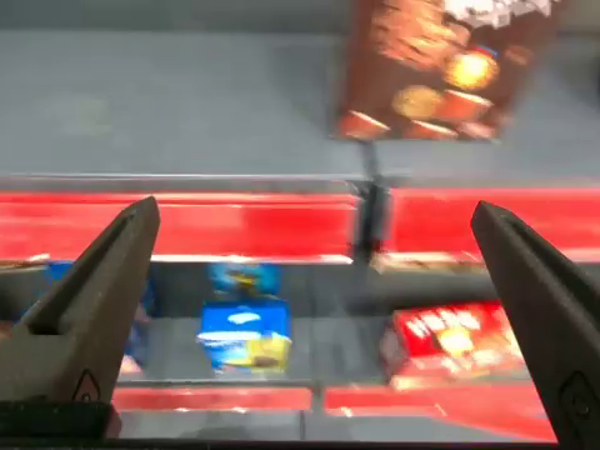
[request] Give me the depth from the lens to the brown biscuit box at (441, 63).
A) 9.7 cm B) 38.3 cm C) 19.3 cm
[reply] C
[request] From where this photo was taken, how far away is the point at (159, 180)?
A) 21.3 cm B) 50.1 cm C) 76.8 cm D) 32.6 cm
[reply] A
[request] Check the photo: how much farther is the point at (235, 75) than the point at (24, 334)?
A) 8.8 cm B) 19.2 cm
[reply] B
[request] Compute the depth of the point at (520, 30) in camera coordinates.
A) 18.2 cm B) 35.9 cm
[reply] A
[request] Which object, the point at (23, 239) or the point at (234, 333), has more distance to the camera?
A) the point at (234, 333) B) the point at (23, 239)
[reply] A
